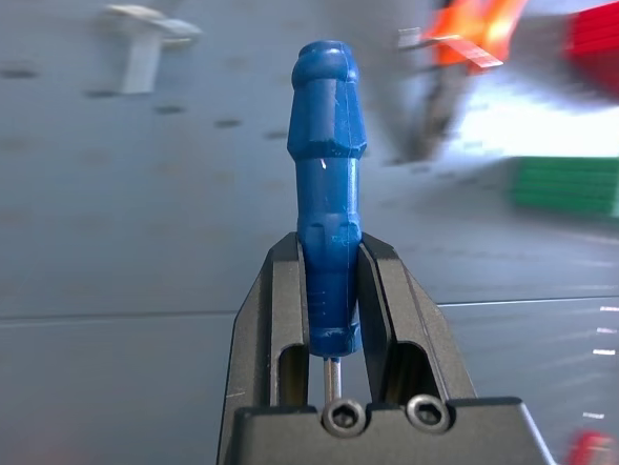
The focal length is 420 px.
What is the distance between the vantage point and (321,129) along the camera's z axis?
0.113 meters

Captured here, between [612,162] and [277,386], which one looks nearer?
[277,386]

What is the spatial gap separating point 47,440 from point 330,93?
0.533ft

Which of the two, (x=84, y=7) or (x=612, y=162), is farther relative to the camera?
(x=612, y=162)

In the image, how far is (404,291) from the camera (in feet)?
0.314

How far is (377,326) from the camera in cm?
9.3

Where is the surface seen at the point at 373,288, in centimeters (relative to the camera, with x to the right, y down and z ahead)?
(1.5, 1.4, 10.0)

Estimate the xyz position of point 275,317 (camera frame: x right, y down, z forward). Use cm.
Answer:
(-0.7, 1.8, 8.8)

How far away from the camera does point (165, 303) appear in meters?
0.169

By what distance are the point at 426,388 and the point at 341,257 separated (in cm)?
4.5

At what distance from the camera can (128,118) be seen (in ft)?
0.497

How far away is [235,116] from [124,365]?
110mm

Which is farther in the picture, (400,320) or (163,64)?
(163,64)

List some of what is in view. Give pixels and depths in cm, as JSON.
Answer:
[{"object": "blue-handled screwdriver", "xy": [327, 193], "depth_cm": 11.5}]

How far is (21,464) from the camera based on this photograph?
0.152 metres

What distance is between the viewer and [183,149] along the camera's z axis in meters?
0.162

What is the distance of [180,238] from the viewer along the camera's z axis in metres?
0.167

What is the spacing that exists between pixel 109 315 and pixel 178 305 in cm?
2.6
